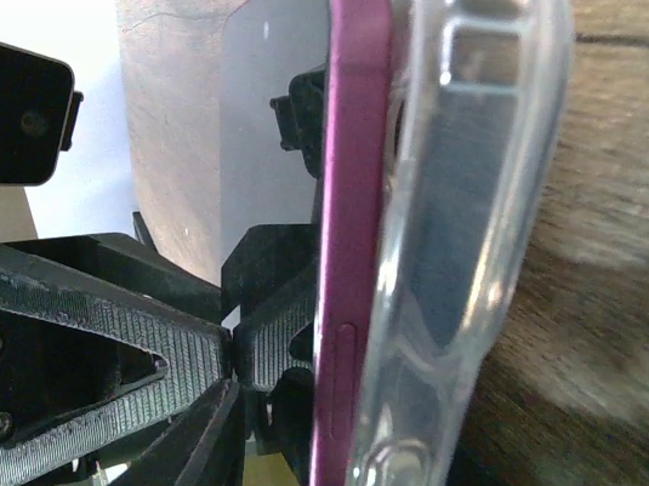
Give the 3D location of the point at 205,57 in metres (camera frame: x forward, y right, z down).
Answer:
(0.187, -0.048, -0.075)

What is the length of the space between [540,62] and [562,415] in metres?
0.044

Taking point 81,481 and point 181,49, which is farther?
point 81,481

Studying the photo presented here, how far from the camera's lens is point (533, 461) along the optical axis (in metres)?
0.068

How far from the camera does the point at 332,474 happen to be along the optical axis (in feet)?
0.239

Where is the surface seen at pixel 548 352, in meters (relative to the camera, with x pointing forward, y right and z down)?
(0.063, 0.029, 0.014)

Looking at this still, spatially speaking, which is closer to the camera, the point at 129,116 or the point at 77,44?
the point at 129,116

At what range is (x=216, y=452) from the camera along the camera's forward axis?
71 millimetres

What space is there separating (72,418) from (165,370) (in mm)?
28

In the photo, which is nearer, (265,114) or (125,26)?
(265,114)

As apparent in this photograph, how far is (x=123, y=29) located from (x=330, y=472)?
1.479 feet

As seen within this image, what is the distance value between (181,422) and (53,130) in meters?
0.123

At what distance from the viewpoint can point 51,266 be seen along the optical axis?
0.122 meters

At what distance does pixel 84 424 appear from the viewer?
11.5 centimetres

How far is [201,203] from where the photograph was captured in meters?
0.229

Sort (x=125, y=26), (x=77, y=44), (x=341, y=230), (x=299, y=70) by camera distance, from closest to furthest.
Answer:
(x=341, y=230), (x=299, y=70), (x=125, y=26), (x=77, y=44)

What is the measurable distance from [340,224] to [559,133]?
28mm

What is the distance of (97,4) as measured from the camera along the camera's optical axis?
0.489 m

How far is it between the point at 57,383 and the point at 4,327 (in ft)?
0.080

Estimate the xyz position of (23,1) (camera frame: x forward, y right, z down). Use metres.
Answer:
(0.458, -0.305, -0.245)

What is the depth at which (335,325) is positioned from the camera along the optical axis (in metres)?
0.065

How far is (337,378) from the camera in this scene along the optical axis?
0.067 m

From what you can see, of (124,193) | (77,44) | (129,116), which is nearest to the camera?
(129,116)
